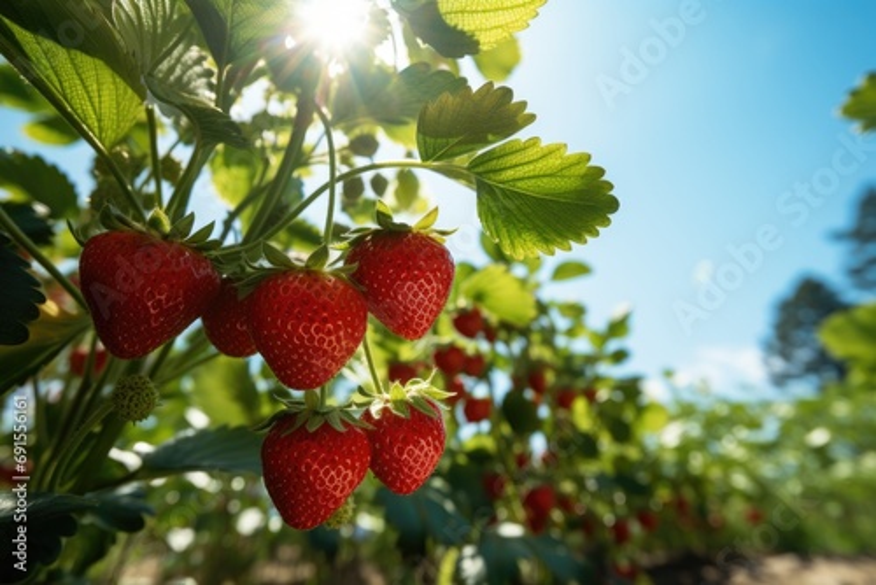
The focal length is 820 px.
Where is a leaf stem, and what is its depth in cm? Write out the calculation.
Pixel: (282, 172)
Opposite edges: (256, 240), (310, 98)
Apparent size = sqrt((310 - 256)^2 + (240 - 98)^2) = 152 px
True size: about 4.3 cm
Distance from the camera = focal length * true size / apparent size = 820 * 4.3 / 152 = 23.2 cm
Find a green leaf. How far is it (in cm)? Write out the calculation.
Pixel: (540, 197)
Opposite edges: (477, 184), (615, 211)
Apparent size = sqrt((615 - 477)^2 + (211 - 184)^2) = 141 px
True size: about 3.8 cm
Distance from the camera = focal length * true size / apparent size = 820 * 3.8 / 141 = 22.1 cm
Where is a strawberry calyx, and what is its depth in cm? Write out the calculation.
Pixel: (314, 415)
Opposite edges: (258, 424), (368, 424)
Apparent size = 368 - 258 = 110 px
True size: about 3.0 cm
Distance from the camera = focal length * true size / apparent size = 820 * 3.0 / 110 = 22.4 cm
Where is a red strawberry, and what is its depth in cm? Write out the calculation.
Pixel: (142, 289)
Opposite edges: (81, 286), (216, 291)
Apparent size = sqrt((216 - 81)^2 + (291 - 286)^2) = 135 px
True size: about 3.3 cm
Distance from the camera = focal length * true size / apparent size = 820 * 3.3 / 135 = 20.0 cm
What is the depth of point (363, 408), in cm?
23.2
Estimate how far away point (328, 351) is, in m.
0.207
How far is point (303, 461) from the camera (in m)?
0.214
